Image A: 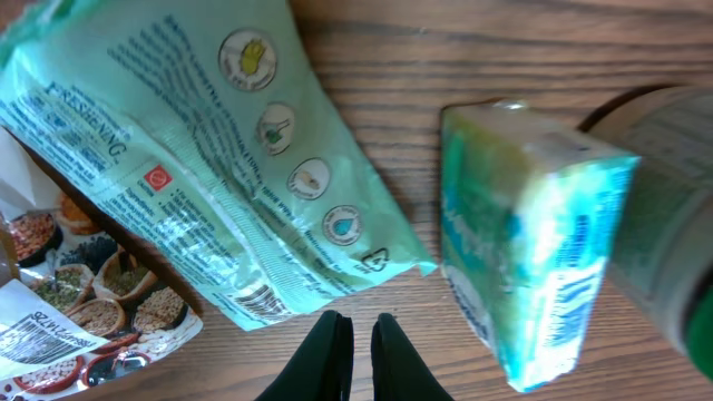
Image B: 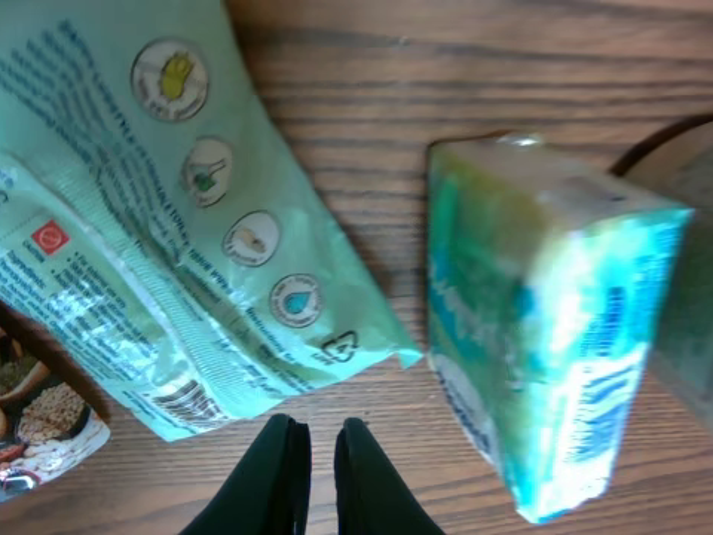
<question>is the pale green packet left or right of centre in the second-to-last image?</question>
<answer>Left</answer>
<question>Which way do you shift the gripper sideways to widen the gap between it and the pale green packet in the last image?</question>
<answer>Right</answer>
